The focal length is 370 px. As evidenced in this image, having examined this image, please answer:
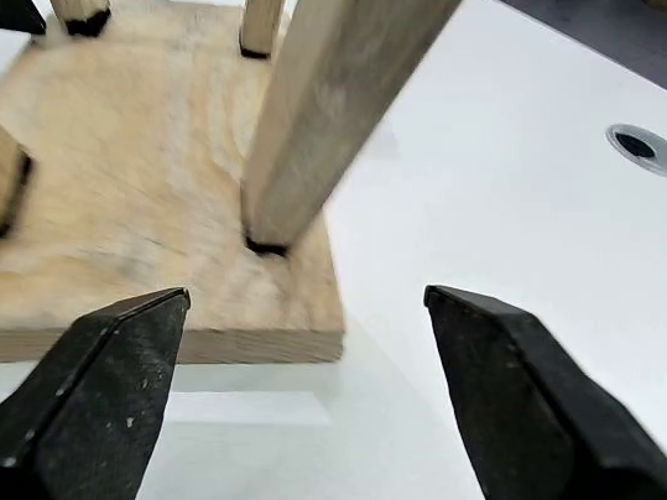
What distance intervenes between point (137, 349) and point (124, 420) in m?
0.013

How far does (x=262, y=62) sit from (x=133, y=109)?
8.5cm

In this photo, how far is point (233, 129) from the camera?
184 mm

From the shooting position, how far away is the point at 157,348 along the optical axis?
7.9 centimetres

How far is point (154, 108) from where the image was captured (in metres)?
0.183

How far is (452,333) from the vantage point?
0.087 meters

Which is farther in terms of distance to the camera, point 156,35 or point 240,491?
point 156,35

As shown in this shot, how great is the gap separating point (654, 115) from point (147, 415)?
0.404 meters

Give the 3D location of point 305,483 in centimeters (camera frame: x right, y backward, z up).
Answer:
(-0.9, -11.4, -7.4)

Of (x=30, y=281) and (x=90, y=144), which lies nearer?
(x=30, y=281)

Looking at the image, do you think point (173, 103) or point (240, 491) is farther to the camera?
point (173, 103)

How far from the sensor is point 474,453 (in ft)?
0.245

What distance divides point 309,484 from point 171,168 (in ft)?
0.434

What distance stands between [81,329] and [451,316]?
2.99 inches

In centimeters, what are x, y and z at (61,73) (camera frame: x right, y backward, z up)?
(-13.8, -18.9, 8.9)

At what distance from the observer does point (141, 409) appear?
7.0 cm

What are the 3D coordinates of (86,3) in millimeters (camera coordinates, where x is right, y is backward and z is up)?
(-135, -206, 135)

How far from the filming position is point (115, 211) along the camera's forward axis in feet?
0.451

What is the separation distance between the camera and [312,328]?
0.406 ft

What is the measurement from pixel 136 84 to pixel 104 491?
0.640 ft

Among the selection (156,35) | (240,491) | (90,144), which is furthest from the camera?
(156,35)

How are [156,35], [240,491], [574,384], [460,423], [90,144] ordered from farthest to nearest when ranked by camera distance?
[156,35]
[90,144]
[240,491]
[460,423]
[574,384]

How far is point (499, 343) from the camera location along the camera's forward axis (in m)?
0.067
